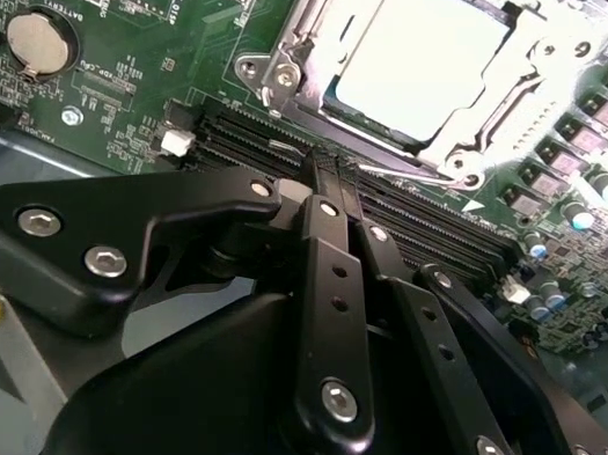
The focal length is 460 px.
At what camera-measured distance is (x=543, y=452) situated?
83mm

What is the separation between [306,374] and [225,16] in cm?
12.2

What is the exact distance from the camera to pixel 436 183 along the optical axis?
0.179 m

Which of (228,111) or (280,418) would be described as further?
(228,111)

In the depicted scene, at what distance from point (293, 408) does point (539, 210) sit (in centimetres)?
16.0

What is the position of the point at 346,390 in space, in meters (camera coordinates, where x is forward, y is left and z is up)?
(0.066, -0.006, -0.023)

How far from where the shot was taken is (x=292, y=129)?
16.6 centimetres

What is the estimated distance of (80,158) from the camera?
0.583 ft

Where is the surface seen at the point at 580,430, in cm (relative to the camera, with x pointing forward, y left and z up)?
(8.6, -5.0, -3.7)

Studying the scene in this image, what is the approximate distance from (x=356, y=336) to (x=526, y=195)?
12.7 cm

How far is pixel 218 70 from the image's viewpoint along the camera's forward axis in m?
0.155

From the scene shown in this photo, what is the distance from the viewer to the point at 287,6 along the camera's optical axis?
5.61 inches

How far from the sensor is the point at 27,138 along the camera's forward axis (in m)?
0.171

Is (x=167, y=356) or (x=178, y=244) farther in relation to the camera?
(x=178, y=244)

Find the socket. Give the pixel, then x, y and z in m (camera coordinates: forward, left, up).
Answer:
[304,38], at (0.143, 0.000, 0.060)

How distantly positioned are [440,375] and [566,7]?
12.5 cm

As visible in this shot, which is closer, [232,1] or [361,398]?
[361,398]

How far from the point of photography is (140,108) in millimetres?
164
